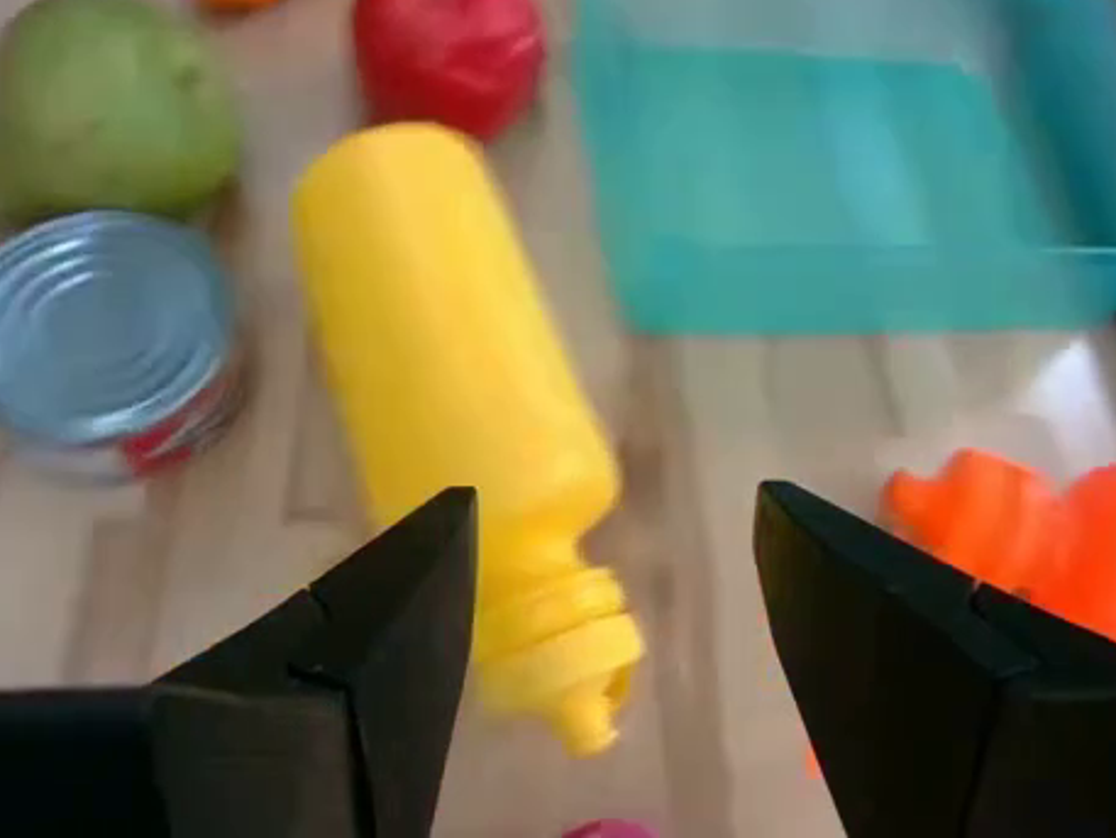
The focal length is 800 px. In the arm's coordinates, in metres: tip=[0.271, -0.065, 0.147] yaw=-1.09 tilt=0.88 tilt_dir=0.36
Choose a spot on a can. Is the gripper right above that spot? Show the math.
Can: pixel (91, 360)
Going straight down, the gripper lands at: (535, 678)
Offset right in the image ≈ -0.135 m
Offset up in the image ≈ 0.090 m
Image right, in the arm's axes = (cos(yaw), sin(yaw)) = (cos(-1.09), sin(-1.09)) = (0.462, -0.887)
Image up, in the arm's axes = (-sin(yaw), cos(yaw)) = (0.887, 0.462)
Move = offset right × image right + offset up × image up = -0.135 × (0.462, -0.887) + 0.090 × (0.887, 0.462) = (0.017, 0.161) m
New position = tip + move = (0.271, -0.065) + (0.017, 0.161) = (0.288, 0.096) m
Distance to move = √(0.017² + 0.161²) = 0.162 m
Lined up (within 0.02 m)? 0.162 ≥ 0.02, so no
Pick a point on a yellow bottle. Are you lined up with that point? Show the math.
Yellow bottle: pixel (460, 399)
Going straight down, the gripper lands at: (535, 678)
Offset right in the image ≈ -0.024 m
Offset up in the image ≈ 0.069 m
Image right, in the arm's axes = (cos(yaw), sin(yaw)) = (cos(-1.09), sin(-1.09)) = (0.462, -0.887)
Image up, in the arm's axes = (-sin(yaw), cos(yaw)) = (0.887, 0.462)
Move = offset right × image right + offset up × image up = -0.024 × (0.462, -0.887) + 0.069 × (0.887, 0.462) = (0.050, 0.053) m
New position = tip + move = (0.271, -0.065) + (0.050, 0.053) = (0.321, -0.012) m
Distance to move = √(0.050² + 0.053²) = 0.073 m
Lined up (within 0.02 m)? 0.073 ≥ 0.02, so no
